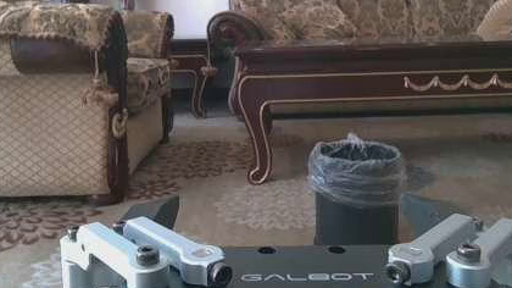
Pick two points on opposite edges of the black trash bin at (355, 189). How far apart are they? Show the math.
Real size ≈ 21.8 cm
Opposite edges: (313, 189), (401, 189)
Apparent size = 401 − 313 = 88 px
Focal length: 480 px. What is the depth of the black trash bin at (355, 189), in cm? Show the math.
Depth = focal length × real size / apparent size = 480 × 21.8 / 88 = 118.9 cm
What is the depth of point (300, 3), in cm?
341.2
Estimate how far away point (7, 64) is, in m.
1.410
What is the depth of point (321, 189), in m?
1.199
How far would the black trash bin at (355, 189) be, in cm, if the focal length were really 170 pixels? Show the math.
Depth = focal length × real size / apparent size = 170 × 21.8 / 88 = 42.1 cm
